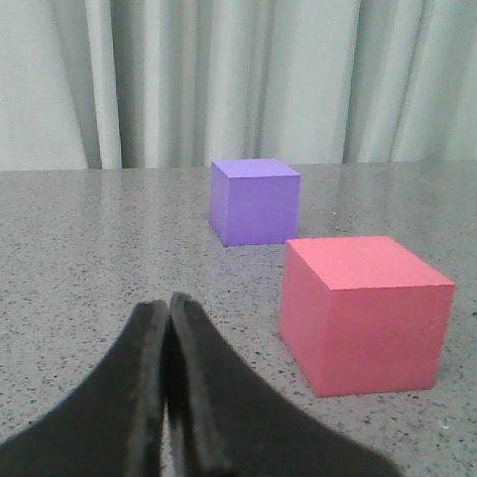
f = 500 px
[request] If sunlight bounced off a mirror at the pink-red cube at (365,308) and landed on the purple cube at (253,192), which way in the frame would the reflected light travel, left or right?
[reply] left
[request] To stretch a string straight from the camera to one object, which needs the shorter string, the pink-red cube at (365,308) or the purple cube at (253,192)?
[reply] the pink-red cube
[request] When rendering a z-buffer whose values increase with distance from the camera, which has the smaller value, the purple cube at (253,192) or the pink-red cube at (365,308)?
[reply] the pink-red cube
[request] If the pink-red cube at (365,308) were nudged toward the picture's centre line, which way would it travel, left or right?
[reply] left
